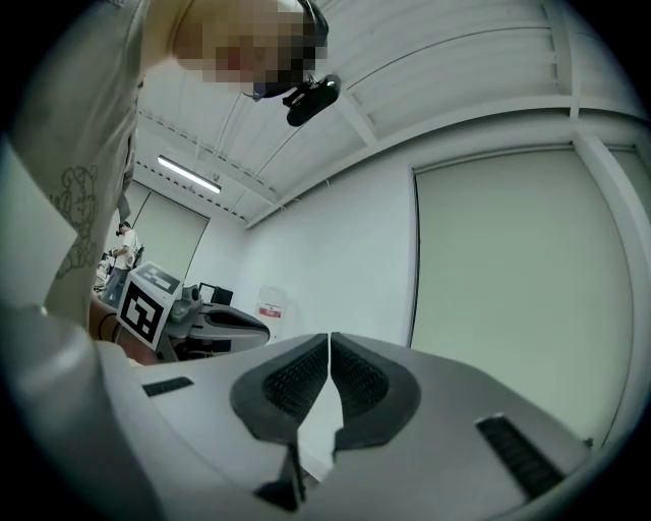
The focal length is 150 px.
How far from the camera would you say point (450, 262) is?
roughly 81.3 centimetres
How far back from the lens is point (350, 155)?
roughly 138.7 centimetres
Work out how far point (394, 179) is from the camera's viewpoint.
roughly 116.5 centimetres
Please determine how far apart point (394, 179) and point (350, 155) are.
roughly 55.8 centimetres
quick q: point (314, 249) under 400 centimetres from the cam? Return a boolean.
true
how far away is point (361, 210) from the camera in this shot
roughly 129.9 centimetres
